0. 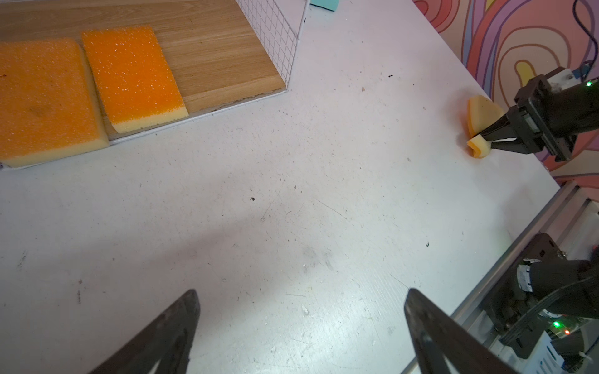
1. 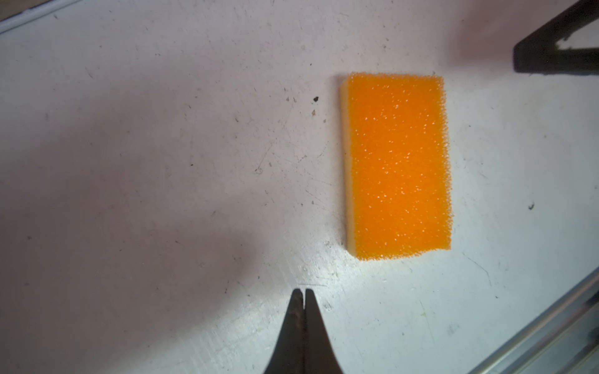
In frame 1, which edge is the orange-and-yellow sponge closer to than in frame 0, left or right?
right
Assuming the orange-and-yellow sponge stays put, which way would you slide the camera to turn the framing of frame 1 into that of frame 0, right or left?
right
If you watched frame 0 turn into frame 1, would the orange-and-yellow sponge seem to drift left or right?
right
